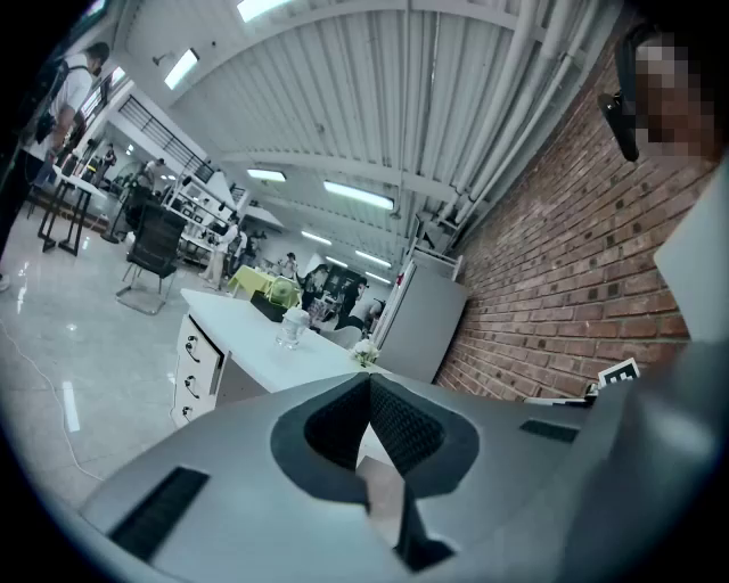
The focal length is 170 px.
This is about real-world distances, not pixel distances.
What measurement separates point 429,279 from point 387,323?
1.625ft

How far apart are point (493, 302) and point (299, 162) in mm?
3275

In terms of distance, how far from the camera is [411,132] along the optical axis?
146.3 centimetres

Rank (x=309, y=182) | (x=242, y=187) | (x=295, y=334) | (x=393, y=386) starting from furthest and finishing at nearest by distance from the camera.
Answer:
1. (x=242, y=187)
2. (x=309, y=182)
3. (x=295, y=334)
4. (x=393, y=386)

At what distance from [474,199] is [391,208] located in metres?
1.172

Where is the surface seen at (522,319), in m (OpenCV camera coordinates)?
(0.751, 0.145, 0.661)

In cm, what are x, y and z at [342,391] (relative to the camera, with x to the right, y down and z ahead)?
(-1.3, 5.4, 8.4)

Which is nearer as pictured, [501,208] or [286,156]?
[501,208]

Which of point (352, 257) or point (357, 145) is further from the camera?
point (352, 257)

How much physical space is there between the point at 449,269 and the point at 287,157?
10.379 feet

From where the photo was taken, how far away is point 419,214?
8.539 feet

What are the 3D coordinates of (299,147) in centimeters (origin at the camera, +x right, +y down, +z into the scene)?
(-109.7, -230.6, 222.2)

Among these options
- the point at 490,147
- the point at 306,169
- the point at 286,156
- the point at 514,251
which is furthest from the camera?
the point at 306,169

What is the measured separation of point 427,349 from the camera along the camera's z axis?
126.8 cm

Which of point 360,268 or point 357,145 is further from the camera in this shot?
point 360,268

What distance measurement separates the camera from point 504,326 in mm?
786

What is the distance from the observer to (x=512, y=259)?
0.923 metres

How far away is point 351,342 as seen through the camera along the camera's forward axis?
1.530m

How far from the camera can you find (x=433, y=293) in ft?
4.364

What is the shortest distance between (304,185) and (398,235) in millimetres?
2333

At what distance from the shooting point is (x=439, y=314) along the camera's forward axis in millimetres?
1299

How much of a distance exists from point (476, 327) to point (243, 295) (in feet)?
9.265

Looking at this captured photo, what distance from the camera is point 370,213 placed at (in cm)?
348.1
